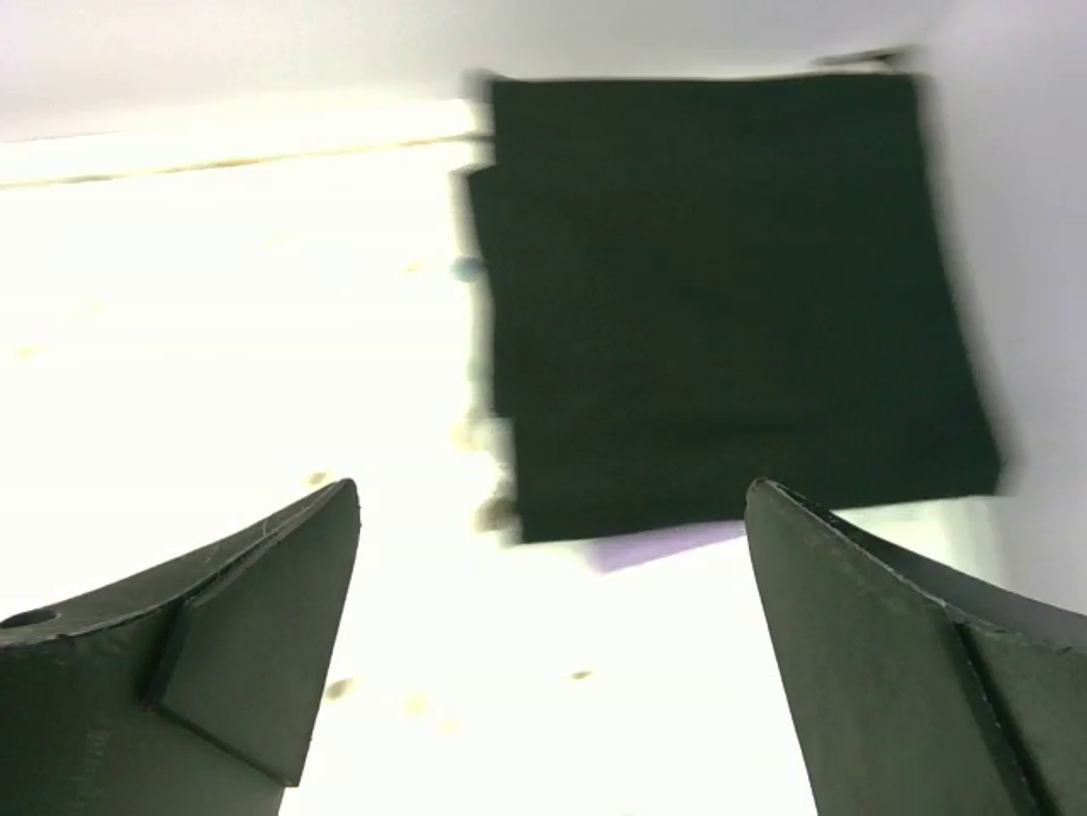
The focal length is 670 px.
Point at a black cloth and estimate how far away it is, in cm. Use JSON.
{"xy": [710, 254], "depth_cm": 35.9}
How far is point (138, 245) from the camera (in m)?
0.35
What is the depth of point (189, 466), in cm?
34.4
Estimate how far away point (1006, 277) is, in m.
0.39
